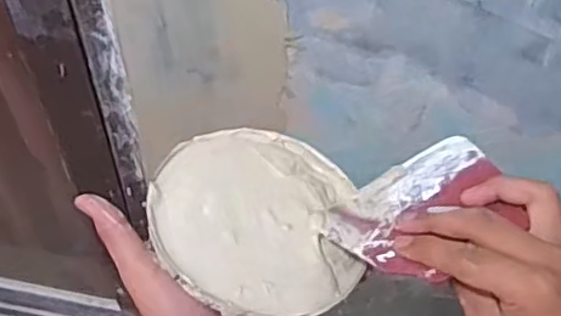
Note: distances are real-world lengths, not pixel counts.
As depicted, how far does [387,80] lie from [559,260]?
0.984 ft

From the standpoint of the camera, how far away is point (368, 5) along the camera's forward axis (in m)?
0.59

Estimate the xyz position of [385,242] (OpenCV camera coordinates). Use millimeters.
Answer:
(65, 54, 438)

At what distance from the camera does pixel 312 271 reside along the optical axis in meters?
0.45

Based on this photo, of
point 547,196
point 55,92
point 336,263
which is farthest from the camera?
point 55,92

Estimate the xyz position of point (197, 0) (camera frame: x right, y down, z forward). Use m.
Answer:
(-0.072, -0.136, 0.624)

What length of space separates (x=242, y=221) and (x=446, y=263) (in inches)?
5.39

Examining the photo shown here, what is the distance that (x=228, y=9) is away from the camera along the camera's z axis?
24.64 inches

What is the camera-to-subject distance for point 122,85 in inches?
28.84

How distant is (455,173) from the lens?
474 millimetres

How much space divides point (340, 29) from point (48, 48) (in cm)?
30.7

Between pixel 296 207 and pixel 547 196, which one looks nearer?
pixel 547 196

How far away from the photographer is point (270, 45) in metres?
0.65

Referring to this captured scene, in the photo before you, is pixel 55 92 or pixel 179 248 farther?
pixel 55 92

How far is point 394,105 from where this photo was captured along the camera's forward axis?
26.67 inches

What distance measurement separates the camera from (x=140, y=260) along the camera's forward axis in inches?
16.93

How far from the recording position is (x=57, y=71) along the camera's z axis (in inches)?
29.67

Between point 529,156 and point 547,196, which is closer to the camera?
point 547,196

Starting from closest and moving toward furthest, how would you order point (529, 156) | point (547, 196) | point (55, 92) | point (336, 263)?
point (547, 196) < point (336, 263) < point (529, 156) < point (55, 92)

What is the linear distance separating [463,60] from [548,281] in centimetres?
28.3

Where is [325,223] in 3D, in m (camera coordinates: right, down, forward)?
(0.030, 0.044, 0.467)

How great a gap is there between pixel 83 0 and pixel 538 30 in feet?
1.31

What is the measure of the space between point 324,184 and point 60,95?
1.325 feet
